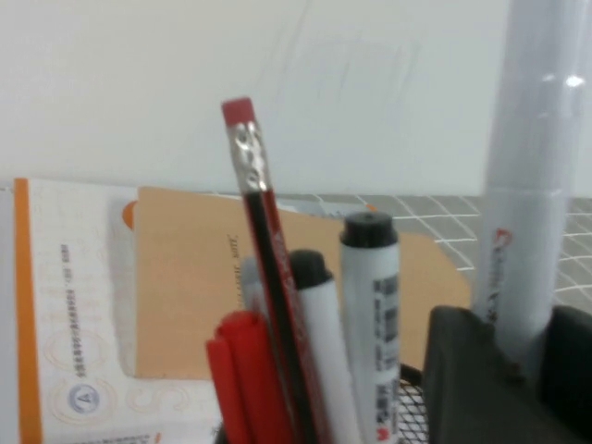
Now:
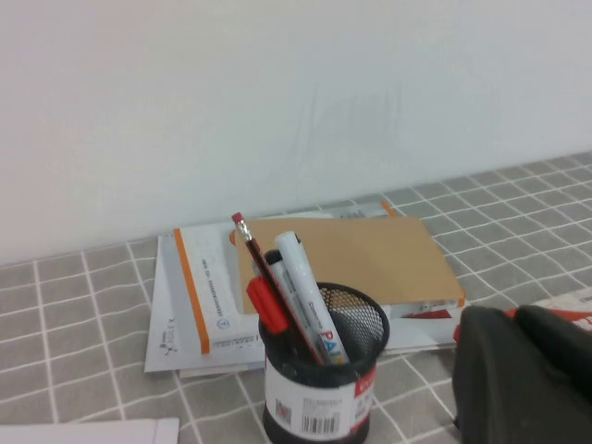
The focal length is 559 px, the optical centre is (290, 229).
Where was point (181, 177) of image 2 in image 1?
[51, 84]
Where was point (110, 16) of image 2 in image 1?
out of view
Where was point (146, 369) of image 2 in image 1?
out of view
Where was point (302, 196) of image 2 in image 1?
hidden
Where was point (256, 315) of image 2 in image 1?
[160, 384]
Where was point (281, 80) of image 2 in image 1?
out of view
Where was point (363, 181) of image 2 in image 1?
[340, 171]
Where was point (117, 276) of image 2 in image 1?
out of view
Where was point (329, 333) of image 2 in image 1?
out of view
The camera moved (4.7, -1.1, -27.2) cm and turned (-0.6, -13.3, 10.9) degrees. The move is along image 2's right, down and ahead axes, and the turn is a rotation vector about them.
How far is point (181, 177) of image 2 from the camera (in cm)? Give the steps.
In image 1: (51, 84)
Lens distortion: small
Corrected for the turn = (51, 84) rotated by (0.6, 13.3, -10.9) degrees = (170, 121)
Parallax in y = 121 - 177 = -56 px
Pixels from centre = 121 - 229 = -108 px
Depth = (focal length * move down - pixels from centre * move ahead) / parallax = (559 * (-1.1) - (-108) * (-27.2)) / (-56) = (-614.9 - 2937.6) / (-56) = -3552.5 / (-56) = 63.4 cm
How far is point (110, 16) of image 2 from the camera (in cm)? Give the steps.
In image 1: out of view, so can't triangulate
Depth: about 51.8 cm
